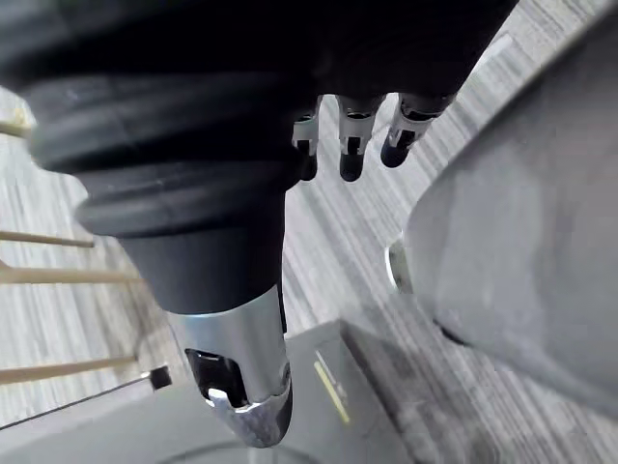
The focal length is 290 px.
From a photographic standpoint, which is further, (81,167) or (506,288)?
(506,288)

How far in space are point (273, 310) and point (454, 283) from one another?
9.8 cm

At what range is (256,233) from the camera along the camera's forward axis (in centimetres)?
6.1

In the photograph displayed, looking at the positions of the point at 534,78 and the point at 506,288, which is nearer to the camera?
the point at 534,78

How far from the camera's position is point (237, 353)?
7.1 centimetres

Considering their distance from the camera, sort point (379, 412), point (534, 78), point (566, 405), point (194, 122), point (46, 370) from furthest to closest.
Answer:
point (46, 370)
point (379, 412)
point (566, 405)
point (534, 78)
point (194, 122)

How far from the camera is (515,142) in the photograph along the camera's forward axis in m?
0.097

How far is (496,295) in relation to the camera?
11.1 centimetres

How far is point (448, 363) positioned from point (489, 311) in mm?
415

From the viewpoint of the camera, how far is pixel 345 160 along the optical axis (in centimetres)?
18.4

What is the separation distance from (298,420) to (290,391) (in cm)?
34.5

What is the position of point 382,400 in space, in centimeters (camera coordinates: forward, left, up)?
(50.6, -14.0, -27.5)

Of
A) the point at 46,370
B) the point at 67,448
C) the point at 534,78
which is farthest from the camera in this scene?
the point at 46,370

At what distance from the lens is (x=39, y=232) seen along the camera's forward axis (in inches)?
43.86

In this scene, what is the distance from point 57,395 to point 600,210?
1471 millimetres

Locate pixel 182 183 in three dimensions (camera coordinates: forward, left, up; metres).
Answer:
(0.053, 0.022, 0.011)

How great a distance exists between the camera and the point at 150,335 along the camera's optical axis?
32.29 inches

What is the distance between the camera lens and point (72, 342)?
3.267ft

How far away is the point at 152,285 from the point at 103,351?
1.087 m

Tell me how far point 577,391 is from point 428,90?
0.369 ft

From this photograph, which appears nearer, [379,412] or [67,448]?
[67,448]

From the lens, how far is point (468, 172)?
122mm

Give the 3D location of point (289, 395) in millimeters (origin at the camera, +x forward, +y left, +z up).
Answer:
(88, 4, -47)
